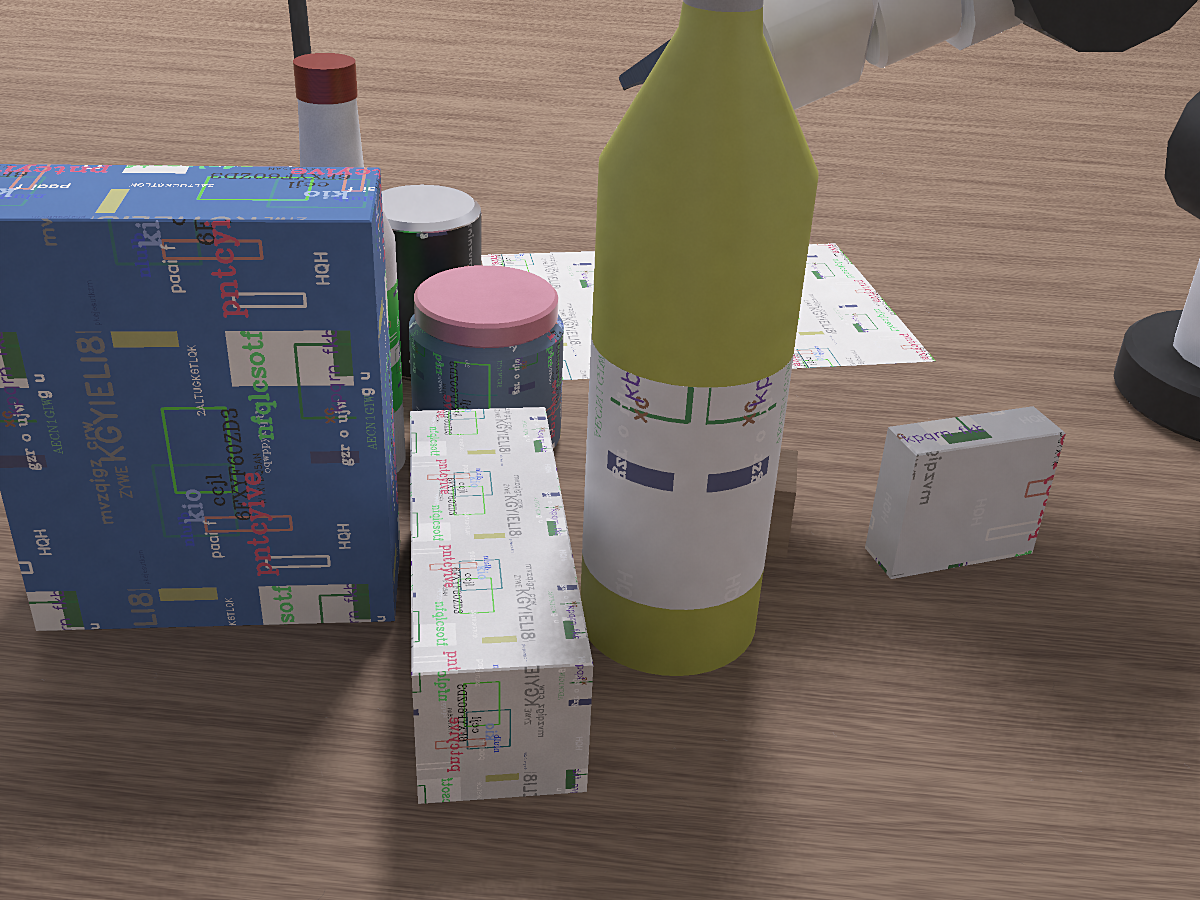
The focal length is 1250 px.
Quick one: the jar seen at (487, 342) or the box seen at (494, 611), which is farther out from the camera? jar
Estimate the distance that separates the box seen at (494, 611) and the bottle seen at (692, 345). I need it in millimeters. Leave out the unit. 134
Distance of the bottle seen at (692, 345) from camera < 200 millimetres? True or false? false
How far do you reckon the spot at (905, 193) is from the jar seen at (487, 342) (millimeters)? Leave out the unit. 614
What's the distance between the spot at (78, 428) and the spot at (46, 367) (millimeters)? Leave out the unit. 31
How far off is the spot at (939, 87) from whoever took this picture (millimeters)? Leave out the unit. 1464
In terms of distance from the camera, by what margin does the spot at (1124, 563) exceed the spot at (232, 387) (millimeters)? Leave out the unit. 143
